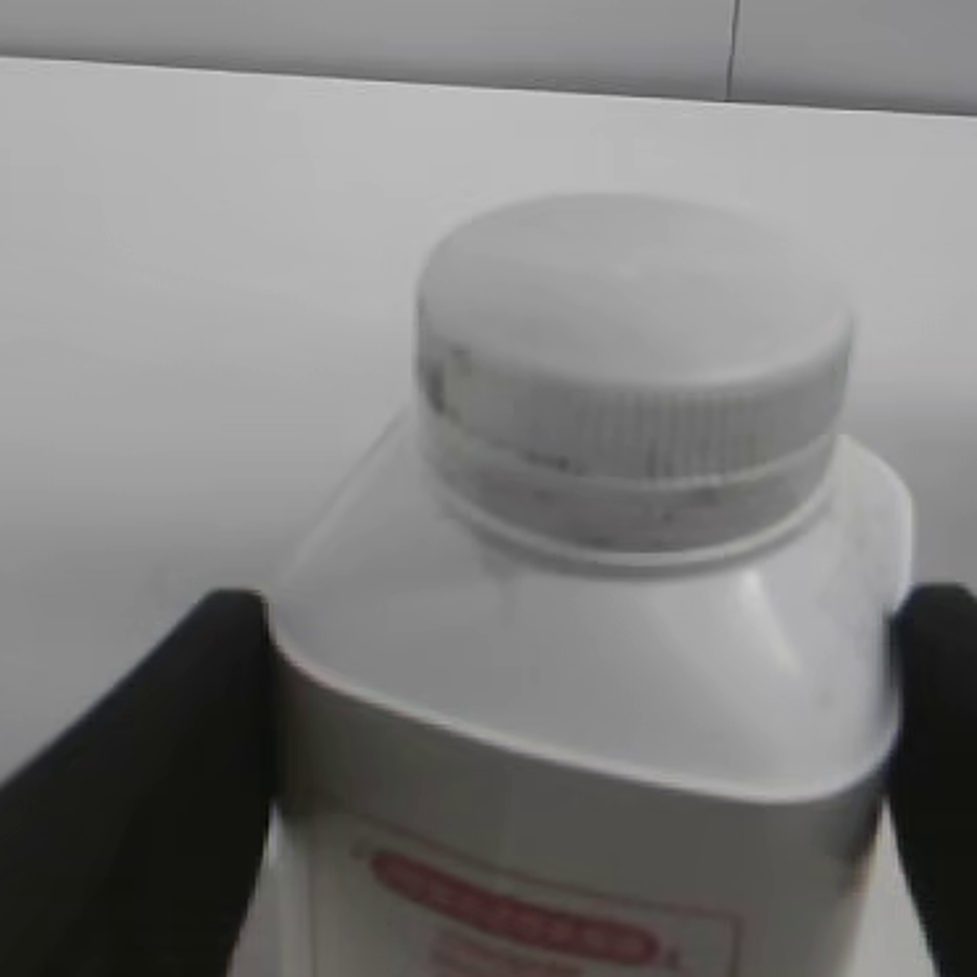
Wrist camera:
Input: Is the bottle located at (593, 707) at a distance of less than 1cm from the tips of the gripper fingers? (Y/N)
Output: N
